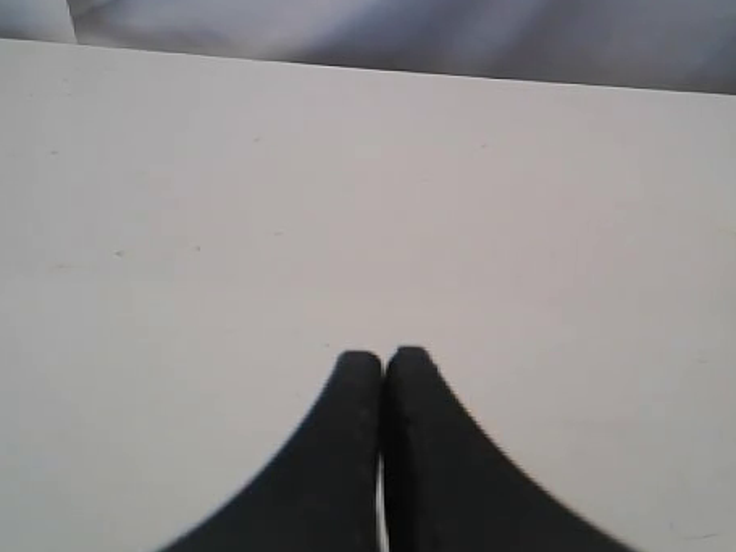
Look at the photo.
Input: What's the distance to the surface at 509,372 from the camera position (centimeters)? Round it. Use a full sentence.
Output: In this image, the depth of the surface at 509,372 is roughly 39 cm.
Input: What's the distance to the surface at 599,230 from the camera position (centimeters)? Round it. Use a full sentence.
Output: The z-distance from the camera to the surface at 599,230 is 49 cm.
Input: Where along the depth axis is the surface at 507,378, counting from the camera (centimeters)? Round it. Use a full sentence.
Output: The distance from the camera to the surface at 507,378 is 38 cm.
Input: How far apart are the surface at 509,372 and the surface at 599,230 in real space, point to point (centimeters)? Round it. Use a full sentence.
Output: distance from the surface at 509,372 to the surface at 599,230 is roughly 15 cm
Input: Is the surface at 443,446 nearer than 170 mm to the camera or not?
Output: yep
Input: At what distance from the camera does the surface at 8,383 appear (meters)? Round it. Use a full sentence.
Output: The distance from the camera to the surface at 8,383 is 0.37 m.
